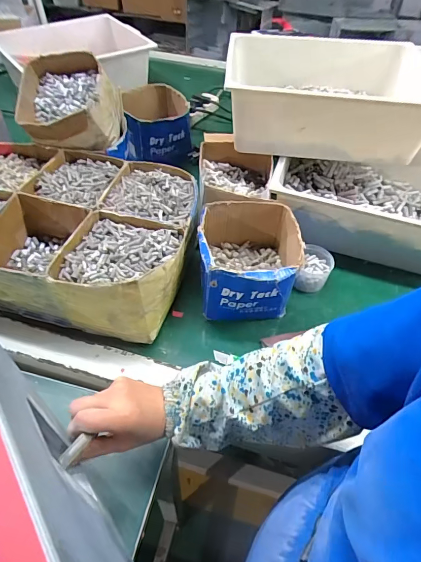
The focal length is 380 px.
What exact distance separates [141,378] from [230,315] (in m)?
0.158

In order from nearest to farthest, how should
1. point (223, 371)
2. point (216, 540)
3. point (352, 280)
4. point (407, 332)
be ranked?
1. point (407, 332)
2. point (223, 371)
3. point (352, 280)
4. point (216, 540)

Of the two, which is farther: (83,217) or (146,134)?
(146,134)

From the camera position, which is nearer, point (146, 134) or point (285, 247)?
point (285, 247)

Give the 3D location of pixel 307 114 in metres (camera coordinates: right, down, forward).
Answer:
(0.151, -0.259, 0.586)

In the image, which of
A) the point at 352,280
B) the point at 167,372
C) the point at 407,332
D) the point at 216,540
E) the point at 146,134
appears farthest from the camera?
the point at 216,540

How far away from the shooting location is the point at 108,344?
53.3 centimetres

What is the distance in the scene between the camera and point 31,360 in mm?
520

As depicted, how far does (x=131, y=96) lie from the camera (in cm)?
84.0

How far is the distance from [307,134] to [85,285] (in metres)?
0.430

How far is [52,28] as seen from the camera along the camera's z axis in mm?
1083

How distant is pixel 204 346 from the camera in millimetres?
552

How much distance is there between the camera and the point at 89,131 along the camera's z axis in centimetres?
63.3

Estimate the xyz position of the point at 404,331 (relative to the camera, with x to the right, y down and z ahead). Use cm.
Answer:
(13.6, 3.5, 26.3)

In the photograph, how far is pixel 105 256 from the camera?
498 mm

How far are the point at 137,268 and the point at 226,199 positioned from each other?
0.646 feet

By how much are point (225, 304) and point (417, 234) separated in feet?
1.047

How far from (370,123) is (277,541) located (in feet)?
1.877

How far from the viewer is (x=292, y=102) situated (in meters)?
0.572

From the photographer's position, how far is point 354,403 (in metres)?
0.312

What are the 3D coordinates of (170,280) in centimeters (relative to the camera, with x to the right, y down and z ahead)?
(-5.3, 0.0, 50.5)

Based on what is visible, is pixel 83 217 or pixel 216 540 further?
pixel 216 540

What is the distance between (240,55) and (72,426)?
2.437 feet
